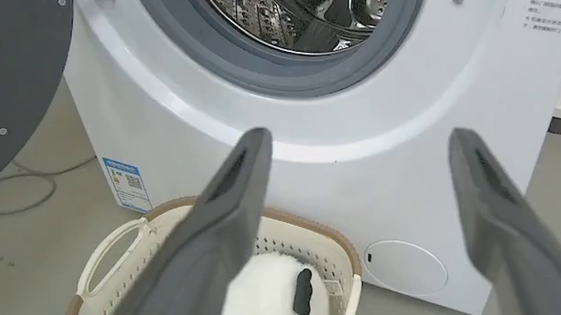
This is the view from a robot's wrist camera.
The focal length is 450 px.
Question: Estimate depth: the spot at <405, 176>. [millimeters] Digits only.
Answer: 491

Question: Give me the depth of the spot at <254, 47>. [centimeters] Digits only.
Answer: 58.0

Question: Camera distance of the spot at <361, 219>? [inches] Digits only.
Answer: 22.4

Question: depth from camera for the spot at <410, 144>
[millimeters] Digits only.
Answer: 461

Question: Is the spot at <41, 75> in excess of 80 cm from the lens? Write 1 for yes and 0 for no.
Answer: 0

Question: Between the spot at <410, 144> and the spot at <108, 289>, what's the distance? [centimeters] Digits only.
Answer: 39.5

